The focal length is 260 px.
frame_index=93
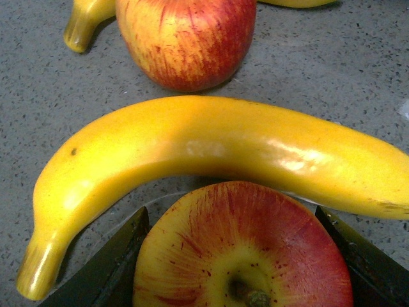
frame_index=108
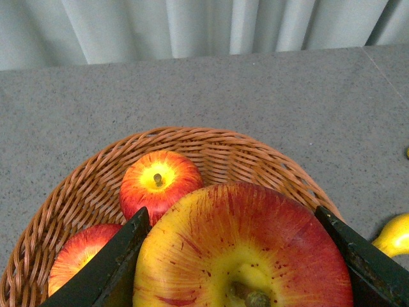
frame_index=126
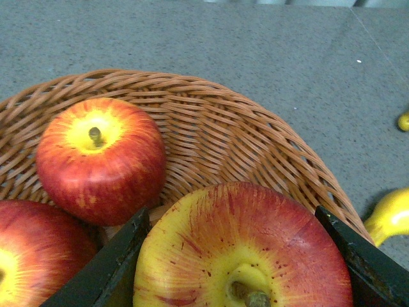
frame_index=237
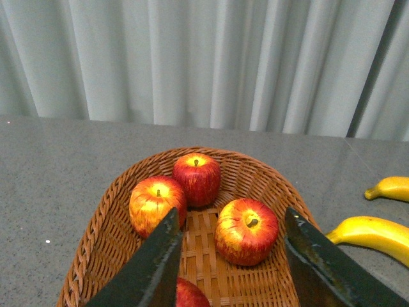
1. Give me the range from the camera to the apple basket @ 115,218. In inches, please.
Approximately 11.7 inches
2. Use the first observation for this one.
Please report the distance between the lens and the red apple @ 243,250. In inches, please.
Approximately 2.7 inches
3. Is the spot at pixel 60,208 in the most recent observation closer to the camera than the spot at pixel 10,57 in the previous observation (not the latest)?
No
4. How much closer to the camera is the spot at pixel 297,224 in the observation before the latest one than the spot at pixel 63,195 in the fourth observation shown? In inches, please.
12.8 inches
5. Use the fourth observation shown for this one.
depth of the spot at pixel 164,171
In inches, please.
Approximately 15.2 inches
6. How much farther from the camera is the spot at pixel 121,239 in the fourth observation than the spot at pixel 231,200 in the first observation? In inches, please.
8.6 inches
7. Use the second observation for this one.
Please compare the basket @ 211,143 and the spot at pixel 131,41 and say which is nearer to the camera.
The basket @ 211,143
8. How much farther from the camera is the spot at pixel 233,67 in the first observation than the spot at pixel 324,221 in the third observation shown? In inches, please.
1.9 inches
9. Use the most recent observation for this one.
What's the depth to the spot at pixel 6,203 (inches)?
Approximately 15.0 inches
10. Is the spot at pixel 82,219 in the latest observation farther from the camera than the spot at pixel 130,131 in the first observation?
Yes
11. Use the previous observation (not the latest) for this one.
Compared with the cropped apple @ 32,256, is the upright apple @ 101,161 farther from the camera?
Yes
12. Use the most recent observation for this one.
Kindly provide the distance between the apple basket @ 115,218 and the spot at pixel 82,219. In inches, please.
Approximately 3.6 inches
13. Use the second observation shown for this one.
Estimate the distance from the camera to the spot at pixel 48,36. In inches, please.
Approximately 16.8 inches
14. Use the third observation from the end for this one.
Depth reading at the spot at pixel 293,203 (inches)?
Approximately 3.1 inches
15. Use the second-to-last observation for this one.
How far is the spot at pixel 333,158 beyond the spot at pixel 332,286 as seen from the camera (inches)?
Approximately 6.9 inches
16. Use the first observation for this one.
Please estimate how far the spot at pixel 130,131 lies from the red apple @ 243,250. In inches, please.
Approximately 3.0 inches
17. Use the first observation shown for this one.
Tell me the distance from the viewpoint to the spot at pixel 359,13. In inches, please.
Approximately 6.9 inches
